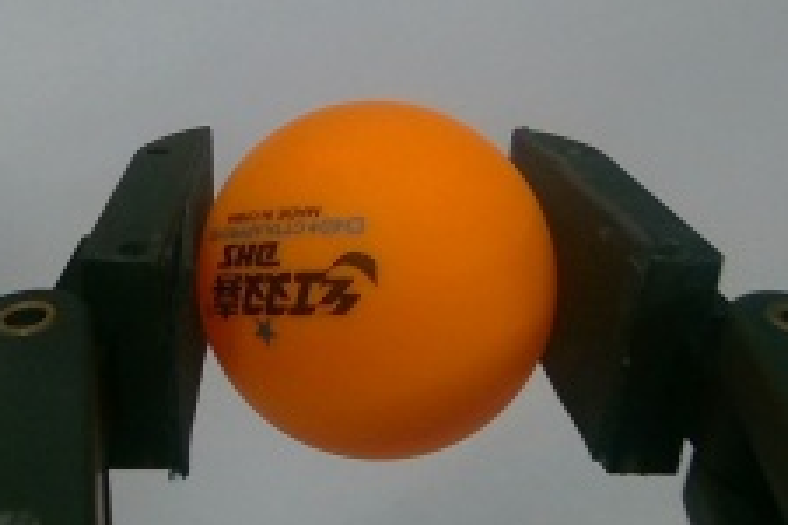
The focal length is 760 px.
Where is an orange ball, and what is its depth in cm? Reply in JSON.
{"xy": [379, 267], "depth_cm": 7.9}
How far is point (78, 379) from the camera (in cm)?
6.4
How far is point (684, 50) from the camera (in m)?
0.330
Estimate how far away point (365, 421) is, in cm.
8.1
